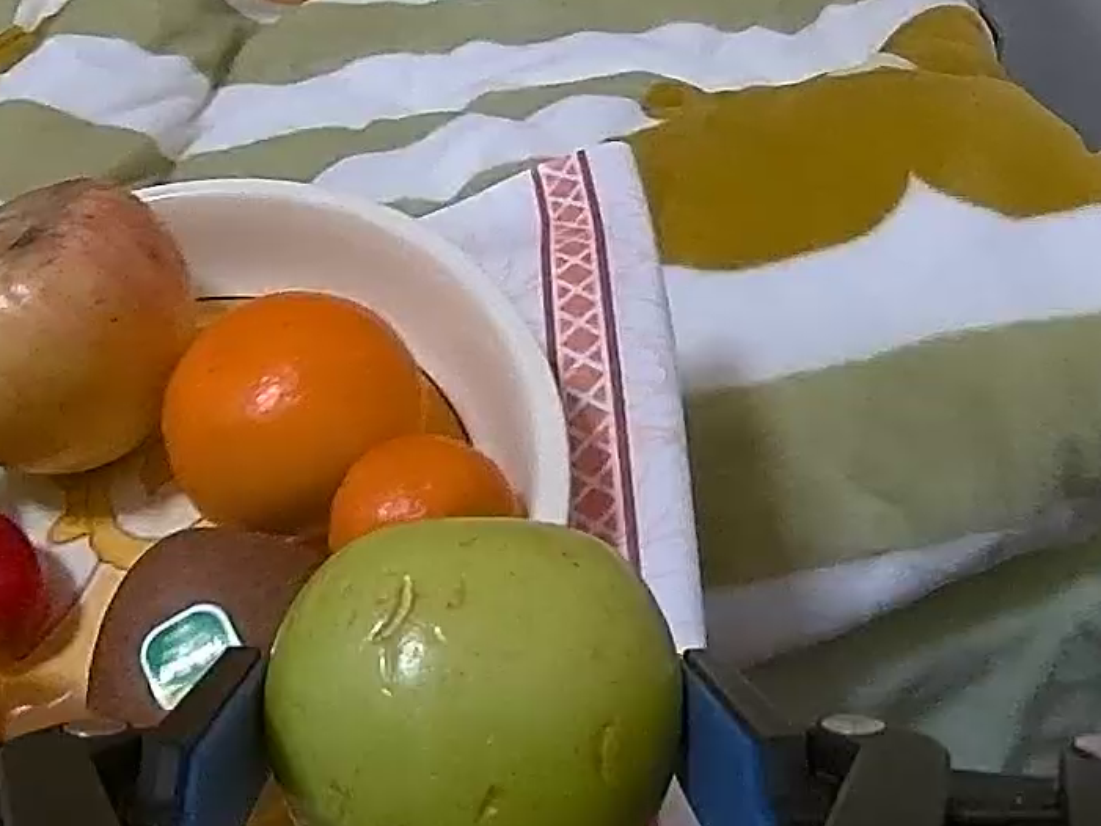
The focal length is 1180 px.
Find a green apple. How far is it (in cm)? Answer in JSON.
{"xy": [473, 726], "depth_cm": 11.4}
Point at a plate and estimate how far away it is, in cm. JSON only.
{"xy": [520, 357], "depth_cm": 25.3}
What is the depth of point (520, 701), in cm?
11.5
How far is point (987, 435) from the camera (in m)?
0.398
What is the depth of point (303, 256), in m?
0.302
